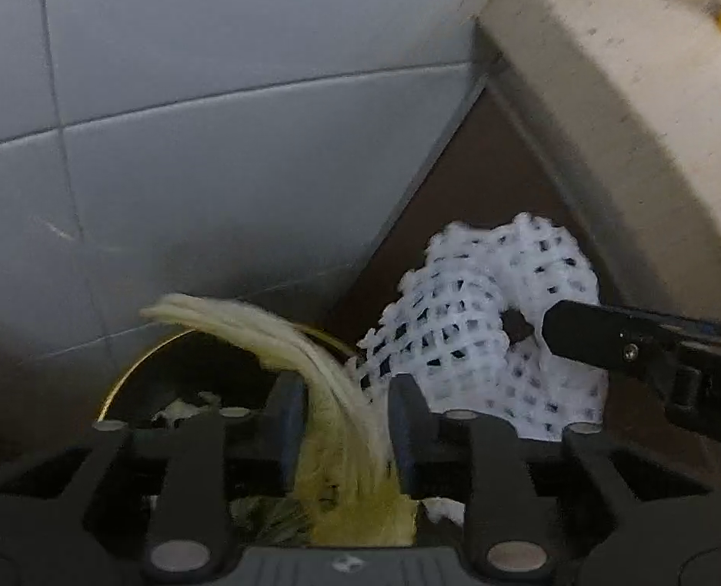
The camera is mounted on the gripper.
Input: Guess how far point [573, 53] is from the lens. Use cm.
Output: 23 centimeters
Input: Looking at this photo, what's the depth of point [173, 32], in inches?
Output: 8 inches
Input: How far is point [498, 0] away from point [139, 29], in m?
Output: 0.17 meters
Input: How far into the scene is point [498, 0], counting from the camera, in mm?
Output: 252 millimeters
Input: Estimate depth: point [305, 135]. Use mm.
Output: 301 millimeters
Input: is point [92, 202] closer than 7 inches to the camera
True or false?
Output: false
